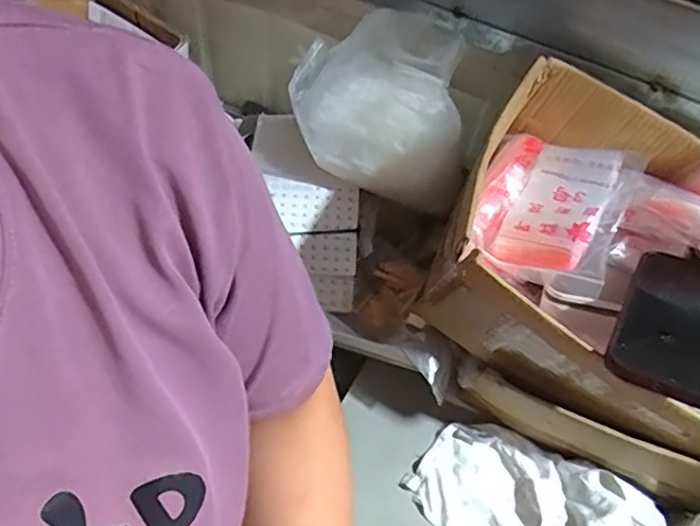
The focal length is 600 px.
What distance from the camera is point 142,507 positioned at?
25.1cm

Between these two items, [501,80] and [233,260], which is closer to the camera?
[233,260]

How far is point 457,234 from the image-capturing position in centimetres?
45.9

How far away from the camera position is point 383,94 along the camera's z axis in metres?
0.563

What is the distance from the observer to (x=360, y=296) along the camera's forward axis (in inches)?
24.55

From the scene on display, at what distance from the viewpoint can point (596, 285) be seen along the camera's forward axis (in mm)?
483

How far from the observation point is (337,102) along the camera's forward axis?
23.77 inches

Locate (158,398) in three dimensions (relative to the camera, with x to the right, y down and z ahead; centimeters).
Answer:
(-7.8, 5.5, 24.3)

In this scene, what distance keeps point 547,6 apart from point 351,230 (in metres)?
0.286

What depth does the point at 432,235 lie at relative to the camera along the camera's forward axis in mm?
694

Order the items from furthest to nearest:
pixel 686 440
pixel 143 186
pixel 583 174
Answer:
1. pixel 583 174
2. pixel 686 440
3. pixel 143 186

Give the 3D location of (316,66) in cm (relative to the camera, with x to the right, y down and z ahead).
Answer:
(-3.0, -17.5, 53.2)

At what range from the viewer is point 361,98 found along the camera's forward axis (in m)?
0.592

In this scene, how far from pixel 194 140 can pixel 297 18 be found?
524 millimetres

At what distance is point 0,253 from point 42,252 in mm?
14

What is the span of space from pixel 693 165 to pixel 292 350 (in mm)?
441

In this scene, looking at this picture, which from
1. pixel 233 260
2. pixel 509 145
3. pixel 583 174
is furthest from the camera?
pixel 509 145

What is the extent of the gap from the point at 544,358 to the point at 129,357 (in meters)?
0.352

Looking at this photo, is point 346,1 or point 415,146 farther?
point 346,1

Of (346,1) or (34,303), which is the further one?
(346,1)

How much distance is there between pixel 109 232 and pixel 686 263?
477mm

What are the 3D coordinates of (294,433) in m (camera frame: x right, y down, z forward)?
(-0.037, 0.113, 0.397)

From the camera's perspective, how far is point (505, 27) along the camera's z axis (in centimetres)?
59.5
